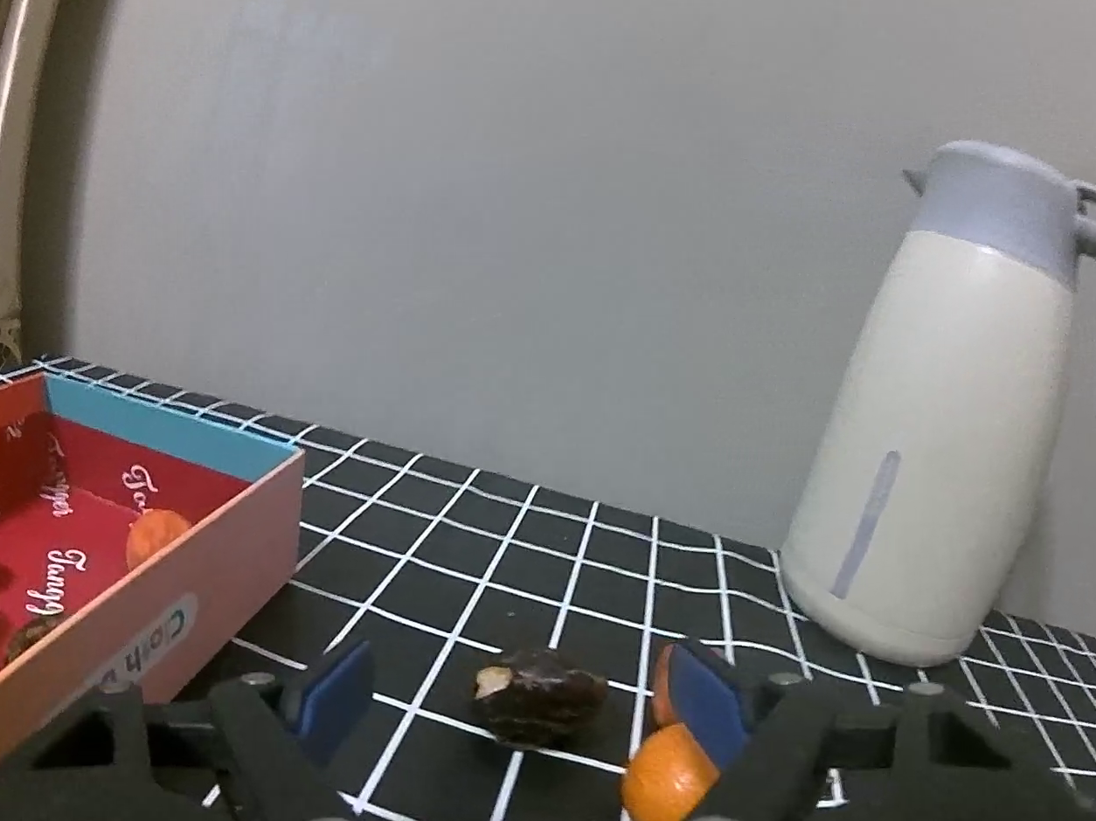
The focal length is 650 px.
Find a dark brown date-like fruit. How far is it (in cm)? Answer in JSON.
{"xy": [539, 694], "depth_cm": 19.0}
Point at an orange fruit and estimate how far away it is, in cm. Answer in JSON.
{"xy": [666, 781], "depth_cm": 16.4}
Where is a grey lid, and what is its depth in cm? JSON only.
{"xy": [1000, 210], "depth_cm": 21.7}
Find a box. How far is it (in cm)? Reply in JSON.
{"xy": [190, 602], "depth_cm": 18.1}
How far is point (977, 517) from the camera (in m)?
0.251
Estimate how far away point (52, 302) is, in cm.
51.0
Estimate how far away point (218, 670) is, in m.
0.201
